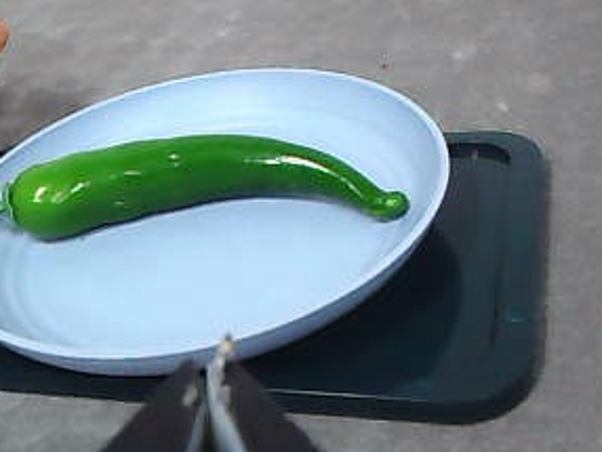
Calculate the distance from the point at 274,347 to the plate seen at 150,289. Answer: 61 millimetres
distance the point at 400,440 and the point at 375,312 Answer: 57 millimetres
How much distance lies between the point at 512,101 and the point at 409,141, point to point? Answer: 96 millimetres
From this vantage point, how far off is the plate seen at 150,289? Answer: 355 millimetres
